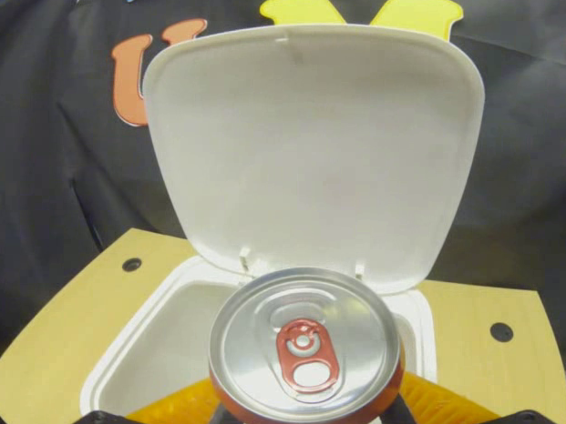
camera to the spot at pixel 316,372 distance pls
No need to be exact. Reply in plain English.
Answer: The distance from the camera to the spot at pixel 316,372 is 7 centimeters.
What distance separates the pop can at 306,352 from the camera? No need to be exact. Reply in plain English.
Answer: The distance between the lens and the pop can at 306,352 is 8 centimeters.
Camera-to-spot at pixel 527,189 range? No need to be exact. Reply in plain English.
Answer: The z-distance from the camera to the spot at pixel 527,189 is 37 centimeters.
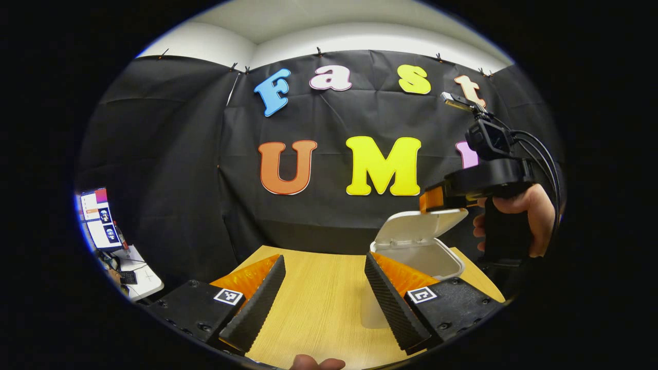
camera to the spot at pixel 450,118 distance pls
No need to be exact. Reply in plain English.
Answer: The distance from the camera to the spot at pixel 450,118 is 59 centimeters.
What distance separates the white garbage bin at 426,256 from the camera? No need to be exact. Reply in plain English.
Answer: The distance between the lens and the white garbage bin at 426,256 is 33 centimeters.
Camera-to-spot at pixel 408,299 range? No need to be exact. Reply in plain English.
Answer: The z-distance from the camera to the spot at pixel 408,299 is 6 centimeters.
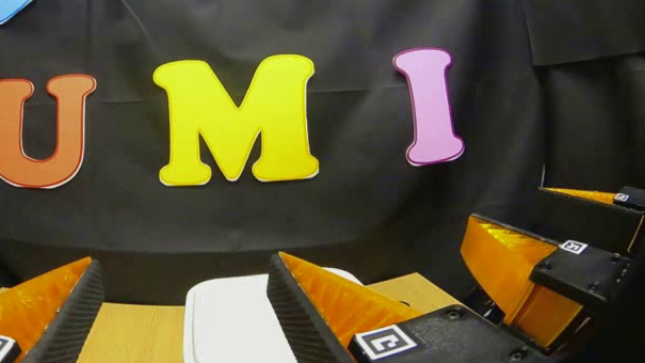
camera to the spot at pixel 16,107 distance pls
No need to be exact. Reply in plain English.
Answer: The distance from the camera to the spot at pixel 16,107 is 49 centimeters.
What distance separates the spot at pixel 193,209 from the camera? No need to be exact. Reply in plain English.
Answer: The distance between the lens and the spot at pixel 193,209 is 67 centimeters.
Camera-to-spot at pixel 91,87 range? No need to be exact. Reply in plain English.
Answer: The z-distance from the camera to the spot at pixel 91,87 is 55 centimeters.
